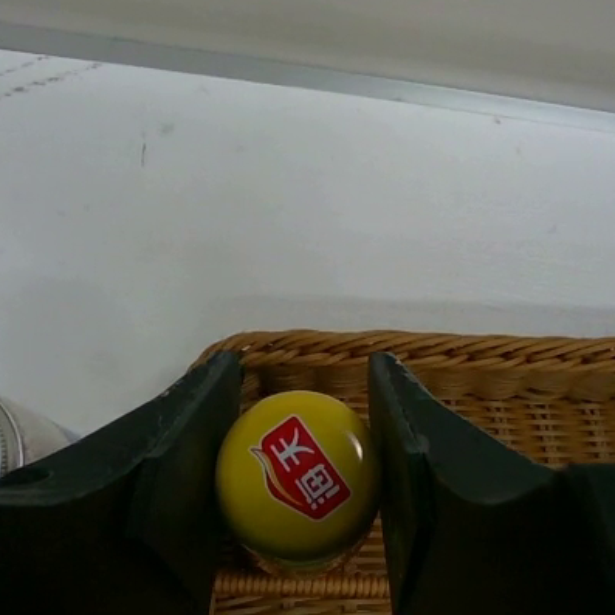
<question>If you stretched a string from the wicker tray at (561, 398) straight to the yellow-capped jar at (296, 467), how long would it be?</question>
<answer>approx. 25.2 centimeters</answer>
<question>Tell me the width of the yellow-capped jar at (296, 467) in the real world.</question>
<answer>approx. 3.0 centimeters</answer>
<question>What depth does the camera see the yellow-capped jar at (296, 467) at?</question>
<answer>approx. 10.5 centimeters</answer>
